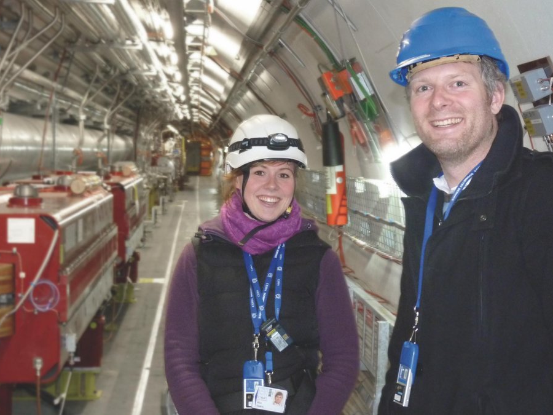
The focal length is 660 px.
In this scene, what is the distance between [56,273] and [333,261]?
226 cm

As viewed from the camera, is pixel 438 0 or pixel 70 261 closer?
pixel 438 0

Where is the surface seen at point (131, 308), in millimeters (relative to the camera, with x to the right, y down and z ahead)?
(-1609, 1123, 7457)

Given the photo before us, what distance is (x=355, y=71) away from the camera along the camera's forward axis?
4579mm

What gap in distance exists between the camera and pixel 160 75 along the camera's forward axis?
8755 mm

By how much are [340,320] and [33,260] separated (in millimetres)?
2333

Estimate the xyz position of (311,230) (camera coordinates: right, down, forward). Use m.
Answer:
(0.11, 0.07, 2.08)

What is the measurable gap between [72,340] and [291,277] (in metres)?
2.39

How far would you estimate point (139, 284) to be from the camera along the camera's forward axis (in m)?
8.60

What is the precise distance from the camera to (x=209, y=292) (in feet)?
6.31

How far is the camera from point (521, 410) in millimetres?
1300

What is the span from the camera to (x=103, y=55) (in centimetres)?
795

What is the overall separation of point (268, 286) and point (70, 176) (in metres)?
3.91

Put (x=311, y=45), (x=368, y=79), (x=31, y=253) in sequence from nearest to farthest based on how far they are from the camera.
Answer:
(x=31, y=253)
(x=368, y=79)
(x=311, y=45)

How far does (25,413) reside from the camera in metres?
4.70

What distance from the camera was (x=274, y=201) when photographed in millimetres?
2040

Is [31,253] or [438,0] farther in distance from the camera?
[31,253]

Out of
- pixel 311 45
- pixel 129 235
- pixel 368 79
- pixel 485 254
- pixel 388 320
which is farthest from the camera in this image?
pixel 129 235

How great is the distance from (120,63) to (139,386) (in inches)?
163

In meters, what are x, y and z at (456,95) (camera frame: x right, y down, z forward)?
(0.41, -0.26, 1.50)

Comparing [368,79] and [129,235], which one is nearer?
[368,79]

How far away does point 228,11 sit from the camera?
20.4 ft

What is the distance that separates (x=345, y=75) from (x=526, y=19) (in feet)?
8.01
